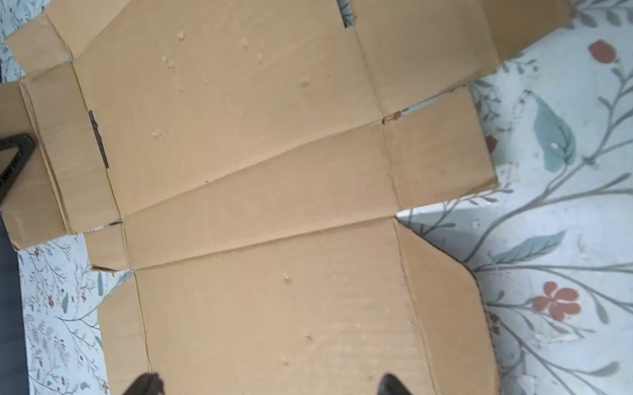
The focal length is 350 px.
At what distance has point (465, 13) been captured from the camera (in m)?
0.174

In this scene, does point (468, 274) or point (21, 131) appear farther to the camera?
point (21, 131)

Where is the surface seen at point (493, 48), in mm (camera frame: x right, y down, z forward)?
(77, -63, 170)

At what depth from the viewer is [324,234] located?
0.725 ft

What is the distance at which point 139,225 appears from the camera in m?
0.318

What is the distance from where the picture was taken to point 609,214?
158 millimetres

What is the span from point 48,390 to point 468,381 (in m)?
0.596

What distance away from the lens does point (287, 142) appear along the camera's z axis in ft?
0.748

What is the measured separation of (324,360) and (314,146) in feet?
0.408

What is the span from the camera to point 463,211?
0.602ft

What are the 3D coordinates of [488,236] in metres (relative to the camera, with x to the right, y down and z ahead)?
(0.078, 0.017, 0.179)

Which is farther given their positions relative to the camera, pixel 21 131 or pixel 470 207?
pixel 21 131

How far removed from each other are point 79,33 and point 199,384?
12.83 inches

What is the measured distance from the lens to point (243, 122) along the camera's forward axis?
24.3 cm

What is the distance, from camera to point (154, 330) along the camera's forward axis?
0.321 m

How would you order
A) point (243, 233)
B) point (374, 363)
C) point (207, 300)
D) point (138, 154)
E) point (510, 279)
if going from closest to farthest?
point (510, 279) → point (374, 363) → point (243, 233) → point (207, 300) → point (138, 154)

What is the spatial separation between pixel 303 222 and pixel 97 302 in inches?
12.35

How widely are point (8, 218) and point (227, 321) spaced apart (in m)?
0.231

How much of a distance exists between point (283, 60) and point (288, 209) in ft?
0.294

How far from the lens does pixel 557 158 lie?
16.4 cm

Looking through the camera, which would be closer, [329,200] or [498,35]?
[498,35]

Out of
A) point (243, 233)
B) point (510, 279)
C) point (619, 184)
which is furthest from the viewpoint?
point (243, 233)

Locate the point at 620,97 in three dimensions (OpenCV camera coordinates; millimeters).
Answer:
(114, -36, 153)
